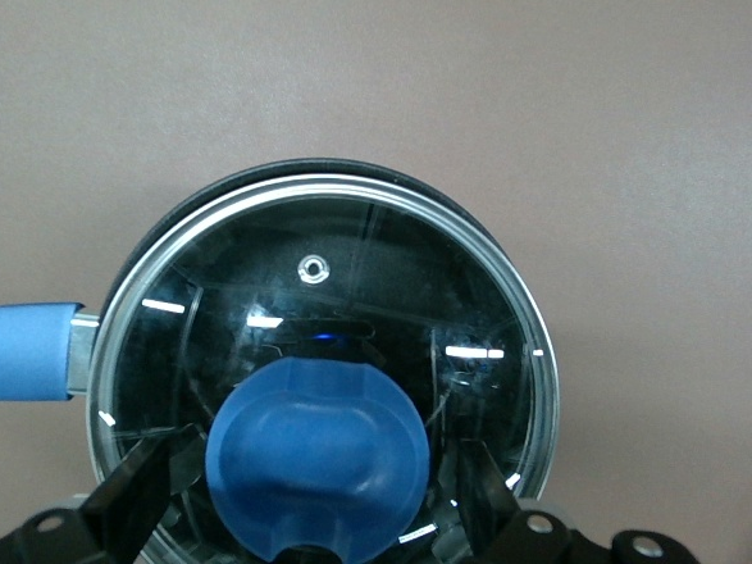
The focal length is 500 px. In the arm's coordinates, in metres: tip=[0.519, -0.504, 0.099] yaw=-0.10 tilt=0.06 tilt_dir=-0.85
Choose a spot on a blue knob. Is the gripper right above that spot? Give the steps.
Blue knob: at (317, 450)
Spot straight below the gripper: (314, 449)
Offset right in the image ≈ 0.002 m
Offset up in the image ≈ 0.017 m
Image right, in the arm's axes = (cos(yaw), sin(yaw)) = (cos(-0.10), sin(-0.10)) = (0.995, -0.100)
Image up, in the arm's axes = (-sin(yaw), cos(yaw)) = (0.100, 0.995)
Move = offset right × image right + offset up × image up = 0.002 × (0.995, -0.100) + 0.017 × (0.100, 0.995) = (0.004, 0.017) m
Goal = tip + move = (0.519, -0.504) + (0.004, 0.017) = (0.523, -0.487) m
Length of the move = √(0.004² + 0.017²) = 0.017 m
Lined up (within 0.02 m)? 0.017 < 0.02, so yes
